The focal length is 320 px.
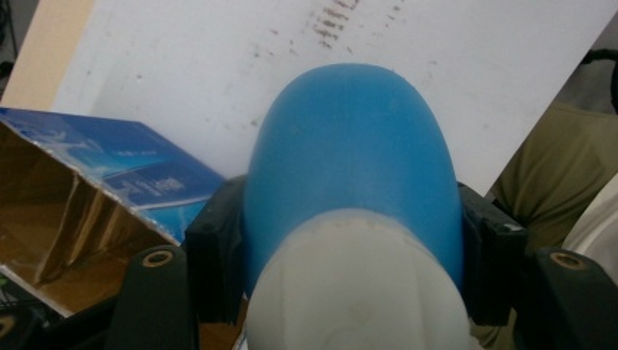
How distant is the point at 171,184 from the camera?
28.0cm

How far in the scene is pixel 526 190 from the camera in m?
0.461

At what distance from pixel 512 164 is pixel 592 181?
0.301ft

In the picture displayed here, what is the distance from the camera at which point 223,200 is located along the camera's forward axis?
0.295ft

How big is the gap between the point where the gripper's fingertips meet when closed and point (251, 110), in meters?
0.276

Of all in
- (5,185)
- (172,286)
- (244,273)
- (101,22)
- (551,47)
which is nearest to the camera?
(172,286)

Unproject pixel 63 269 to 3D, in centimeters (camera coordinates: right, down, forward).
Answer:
(-20.4, 7.8, 26.0)

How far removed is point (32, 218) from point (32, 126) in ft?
0.350

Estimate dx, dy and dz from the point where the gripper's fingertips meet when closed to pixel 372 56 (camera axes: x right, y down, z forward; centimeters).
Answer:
(5.8, -13.6, 22.7)

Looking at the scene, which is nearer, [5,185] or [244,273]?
[244,273]

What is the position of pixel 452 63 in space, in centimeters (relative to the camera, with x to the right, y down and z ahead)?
(15.0, -11.7, 32.9)

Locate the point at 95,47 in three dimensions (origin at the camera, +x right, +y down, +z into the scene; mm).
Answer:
(-265, -158, 388)

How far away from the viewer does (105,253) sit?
0.298 metres

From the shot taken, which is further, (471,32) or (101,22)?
(101,22)

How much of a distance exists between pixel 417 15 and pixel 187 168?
0.291 meters

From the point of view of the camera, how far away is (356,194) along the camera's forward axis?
0.242 feet

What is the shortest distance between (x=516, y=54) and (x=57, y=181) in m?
0.487

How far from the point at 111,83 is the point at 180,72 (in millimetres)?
93

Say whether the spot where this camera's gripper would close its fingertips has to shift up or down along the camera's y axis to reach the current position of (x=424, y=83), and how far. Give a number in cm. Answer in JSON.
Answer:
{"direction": "up", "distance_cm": 10.5}

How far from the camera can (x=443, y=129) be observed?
33.8 centimetres

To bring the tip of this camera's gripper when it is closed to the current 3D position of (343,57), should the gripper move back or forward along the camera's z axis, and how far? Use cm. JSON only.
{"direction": "forward", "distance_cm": 23.1}

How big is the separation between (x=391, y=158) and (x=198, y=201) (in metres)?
0.234

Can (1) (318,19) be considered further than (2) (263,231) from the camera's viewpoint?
Yes

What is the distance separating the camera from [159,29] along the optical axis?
0.373 m

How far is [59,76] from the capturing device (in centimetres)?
40.0

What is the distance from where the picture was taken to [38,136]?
22.7cm

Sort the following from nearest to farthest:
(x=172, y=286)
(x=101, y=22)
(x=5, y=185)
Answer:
(x=172, y=286)
(x=5, y=185)
(x=101, y=22)
